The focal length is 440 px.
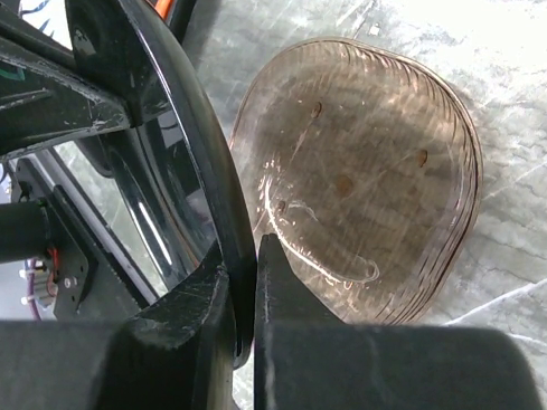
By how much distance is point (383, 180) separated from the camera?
0.737 feet

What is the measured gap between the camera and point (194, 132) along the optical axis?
0.10m

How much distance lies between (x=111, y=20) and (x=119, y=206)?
0.25 m

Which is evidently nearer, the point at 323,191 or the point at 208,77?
the point at 323,191

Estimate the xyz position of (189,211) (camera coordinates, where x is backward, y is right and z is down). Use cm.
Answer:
(-19.1, -3.7, 0.3)

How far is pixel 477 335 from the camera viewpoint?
0.114 feet

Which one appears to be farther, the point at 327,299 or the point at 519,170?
the point at 327,299

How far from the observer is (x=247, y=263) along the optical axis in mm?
111

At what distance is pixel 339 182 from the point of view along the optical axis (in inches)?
9.51

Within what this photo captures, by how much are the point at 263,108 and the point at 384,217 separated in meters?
0.10

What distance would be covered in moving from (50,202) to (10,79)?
12.05 inches

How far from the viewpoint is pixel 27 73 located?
188 millimetres

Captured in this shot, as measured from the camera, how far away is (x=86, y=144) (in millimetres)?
374

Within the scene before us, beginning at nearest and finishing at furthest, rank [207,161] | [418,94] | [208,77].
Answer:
[207,161], [418,94], [208,77]

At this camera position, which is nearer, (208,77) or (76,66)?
(76,66)

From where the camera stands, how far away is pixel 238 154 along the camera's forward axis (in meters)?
0.29

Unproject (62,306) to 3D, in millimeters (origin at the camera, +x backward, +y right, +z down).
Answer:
(-470, -227, 109)

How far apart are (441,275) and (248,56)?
173mm

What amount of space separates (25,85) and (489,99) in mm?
205

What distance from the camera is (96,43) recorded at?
183 mm

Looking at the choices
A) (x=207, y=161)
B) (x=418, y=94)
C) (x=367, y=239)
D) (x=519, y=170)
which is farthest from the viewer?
(x=367, y=239)

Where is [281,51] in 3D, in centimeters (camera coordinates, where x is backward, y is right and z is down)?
(-26.0, 0.5, -9.2)

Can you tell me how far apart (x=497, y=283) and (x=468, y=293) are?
0.046 feet
